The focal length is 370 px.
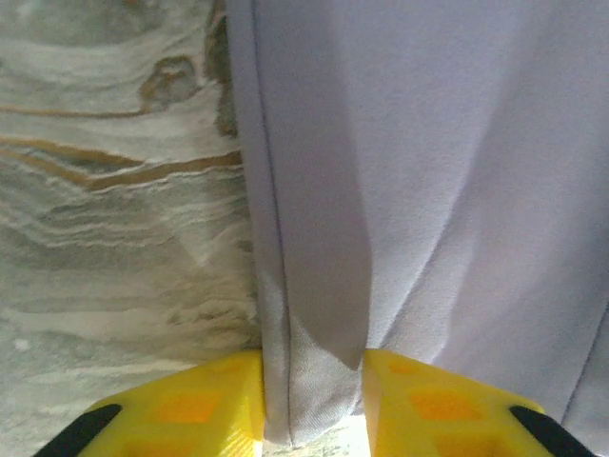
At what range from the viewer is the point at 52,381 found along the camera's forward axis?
0.246ft

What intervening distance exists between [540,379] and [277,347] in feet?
0.38

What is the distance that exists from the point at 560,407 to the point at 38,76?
0.665 ft

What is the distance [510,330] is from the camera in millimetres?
120

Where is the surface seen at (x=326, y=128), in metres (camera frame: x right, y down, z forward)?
(0.003, -0.018, 0.068)

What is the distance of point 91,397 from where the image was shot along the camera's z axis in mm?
80

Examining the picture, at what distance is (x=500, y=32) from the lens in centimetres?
6.9

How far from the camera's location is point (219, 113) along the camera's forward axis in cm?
6.1

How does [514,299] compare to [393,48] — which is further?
[514,299]

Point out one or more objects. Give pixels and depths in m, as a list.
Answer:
- skirt [428,190]: 0.082 m

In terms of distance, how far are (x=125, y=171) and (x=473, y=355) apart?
114mm

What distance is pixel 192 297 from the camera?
77mm

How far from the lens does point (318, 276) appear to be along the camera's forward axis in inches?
3.21

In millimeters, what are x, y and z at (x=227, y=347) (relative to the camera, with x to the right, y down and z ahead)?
(-19, 27, 86)

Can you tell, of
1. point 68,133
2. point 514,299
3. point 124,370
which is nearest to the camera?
point 68,133

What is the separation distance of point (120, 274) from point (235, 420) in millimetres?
33

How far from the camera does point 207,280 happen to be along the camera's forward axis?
7.6cm

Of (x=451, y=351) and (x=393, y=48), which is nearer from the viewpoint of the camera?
(x=393, y=48)
